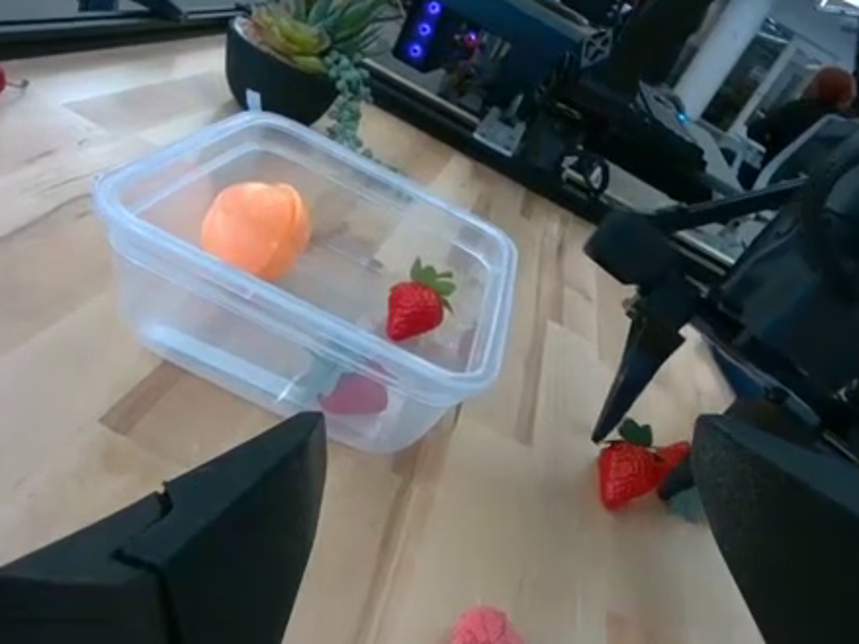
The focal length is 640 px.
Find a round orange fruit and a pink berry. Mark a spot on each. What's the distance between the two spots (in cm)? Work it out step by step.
Round orange fruit: pixel (257, 228), depth ≈ 31.4 cm
Pink berry: pixel (488, 643), depth ≈ 22.0 cm
Offset across the image ≈ 19.4 cm
Depth offset = 31.4 − 22.0 = 9.4 cm
Distance = √(offset across the image² + depth offset²) = √(19.4² + 9.4²) = 21.6 cm
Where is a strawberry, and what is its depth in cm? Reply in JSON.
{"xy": [415, 304], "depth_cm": 33.2}
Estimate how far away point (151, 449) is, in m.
0.233
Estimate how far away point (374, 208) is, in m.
0.386
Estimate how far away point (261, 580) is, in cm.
7.9
